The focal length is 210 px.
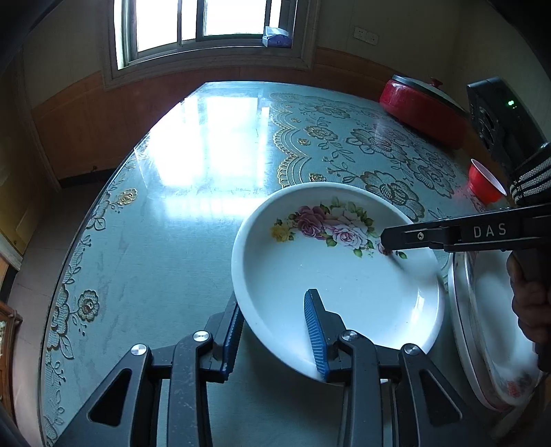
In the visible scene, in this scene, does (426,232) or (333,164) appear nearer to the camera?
(426,232)

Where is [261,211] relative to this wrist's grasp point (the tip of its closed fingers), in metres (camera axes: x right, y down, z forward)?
(-0.009, -0.054, 0.014)

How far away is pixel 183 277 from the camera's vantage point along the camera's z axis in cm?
14.3

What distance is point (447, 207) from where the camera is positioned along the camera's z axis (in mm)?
238

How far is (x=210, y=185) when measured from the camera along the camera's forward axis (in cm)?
20.8

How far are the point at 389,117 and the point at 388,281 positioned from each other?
0.596m

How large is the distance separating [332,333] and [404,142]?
1.526 ft

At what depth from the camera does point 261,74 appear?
981 millimetres

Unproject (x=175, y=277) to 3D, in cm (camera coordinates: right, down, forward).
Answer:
(-7.3, 2.8, 14.2)

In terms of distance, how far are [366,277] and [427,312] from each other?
0.055m

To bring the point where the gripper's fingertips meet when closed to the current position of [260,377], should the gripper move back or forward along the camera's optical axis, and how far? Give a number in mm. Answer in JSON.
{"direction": "back", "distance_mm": 23}

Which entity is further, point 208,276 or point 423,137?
point 423,137

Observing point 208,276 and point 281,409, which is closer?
point 281,409

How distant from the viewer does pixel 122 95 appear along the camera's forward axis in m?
0.914

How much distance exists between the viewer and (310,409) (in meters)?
0.096

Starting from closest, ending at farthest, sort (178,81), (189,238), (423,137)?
(189,238) → (423,137) → (178,81)

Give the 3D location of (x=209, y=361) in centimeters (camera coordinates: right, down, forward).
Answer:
(-2.4, 4.6, 6.7)

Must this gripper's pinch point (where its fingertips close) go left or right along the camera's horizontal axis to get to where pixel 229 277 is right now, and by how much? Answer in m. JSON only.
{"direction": "left", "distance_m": 0.032}

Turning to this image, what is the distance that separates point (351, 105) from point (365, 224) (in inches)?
20.42

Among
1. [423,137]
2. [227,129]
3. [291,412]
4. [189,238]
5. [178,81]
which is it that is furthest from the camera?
[178,81]

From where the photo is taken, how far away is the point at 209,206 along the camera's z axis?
18.8 cm

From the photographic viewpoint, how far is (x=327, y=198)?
6.83 inches

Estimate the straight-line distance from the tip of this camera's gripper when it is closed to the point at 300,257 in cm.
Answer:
3.6

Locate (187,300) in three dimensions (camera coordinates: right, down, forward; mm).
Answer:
(-60, 42, 133)

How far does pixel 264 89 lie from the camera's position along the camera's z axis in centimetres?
50.1

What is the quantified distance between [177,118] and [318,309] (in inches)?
16.24
